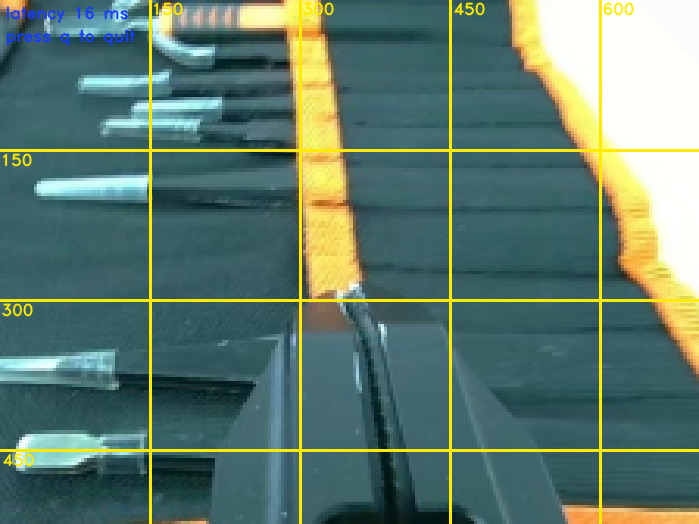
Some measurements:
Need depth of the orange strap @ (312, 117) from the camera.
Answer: 18.1cm.
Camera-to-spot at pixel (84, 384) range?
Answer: 13.0cm.
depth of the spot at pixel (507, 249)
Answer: 16.1cm.
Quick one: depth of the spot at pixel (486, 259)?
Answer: 15.9cm.
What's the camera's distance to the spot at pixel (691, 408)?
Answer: 13.5cm.
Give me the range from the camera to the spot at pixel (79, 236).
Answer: 15.6cm.
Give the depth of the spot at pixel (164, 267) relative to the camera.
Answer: 15.2cm.
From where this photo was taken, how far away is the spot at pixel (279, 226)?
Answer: 16.0cm.
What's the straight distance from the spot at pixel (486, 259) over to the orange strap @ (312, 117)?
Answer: 6.3cm.
